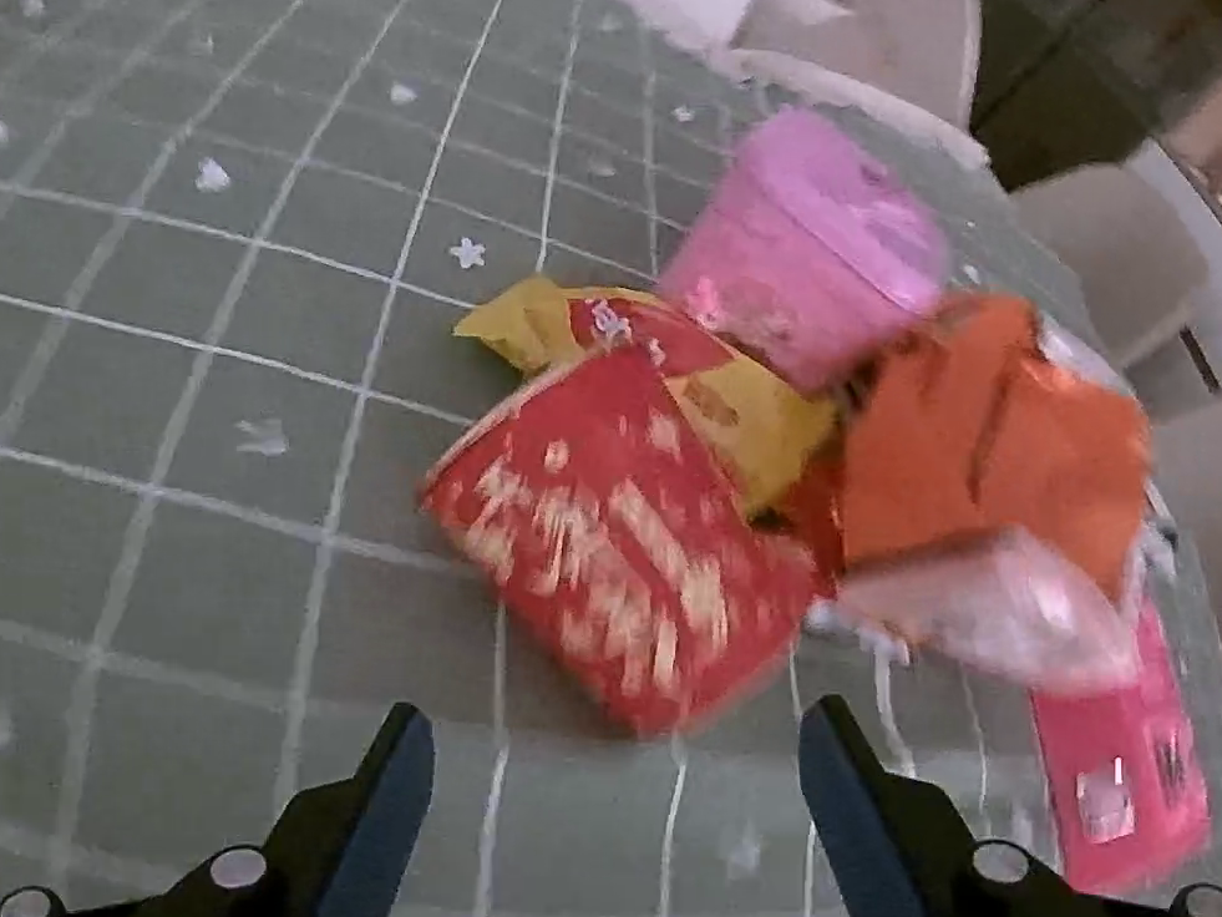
If you average the pixel positions of the crinkly orange wrapper and the red paper cup at (628, 556), is the result to the left or right of the red paper cup at (628, 556)? -> right
In a mirror-image copy of this picture, where would the crinkly orange wrapper be relative to the red paper cup at (628, 556): right or left? -> left
If a robot cleared objects in order of distance from the camera, nearest first, would the red paper cup at (628, 556) be cleared before the crinkly orange wrapper? -> yes
Which way should I slide the crop box to centre the round pink cup at (809, 251), right or left? -> right
